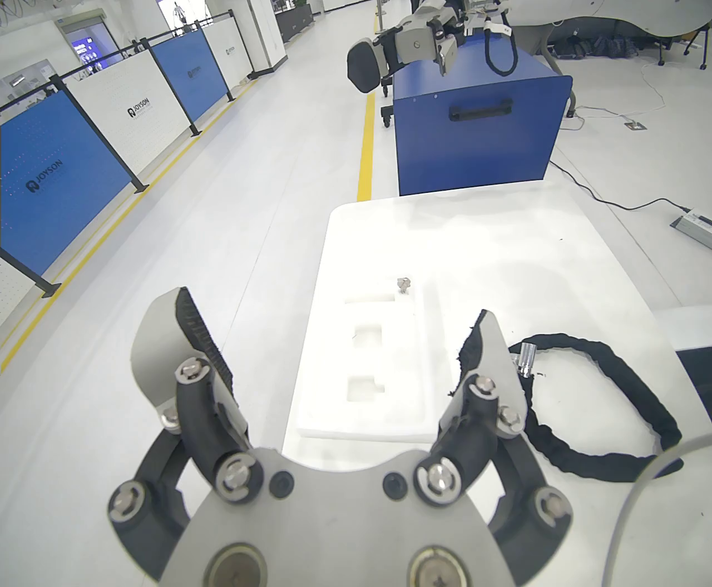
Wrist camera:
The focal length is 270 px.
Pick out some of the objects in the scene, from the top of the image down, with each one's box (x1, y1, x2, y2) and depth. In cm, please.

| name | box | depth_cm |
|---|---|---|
| white barrier panel | [204, 18, 253, 89] | 424.5 |
| blue barrier panel | [153, 31, 228, 122] | 351.2 |
| blue metal cabinet | [393, 36, 572, 196] | 64.8 |
| white barrier panel | [65, 51, 189, 173] | 272.5 |
| small metal part | [517, 342, 537, 378] | 37.1 |
| small metal part | [498, 405, 525, 434] | 7.4 |
| small metal part | [269, 470, 294, 499] | 6.0 |
| small metal part | [382, 472, 408, 501] | 5.8 |
| small metal part | [533, 486, 572, 528] | 5.8 |
| small metal part | [204, 544, 267, 587] | 4.7 |
| small metal part | [408, 546, 469, 587] | 4.5 |

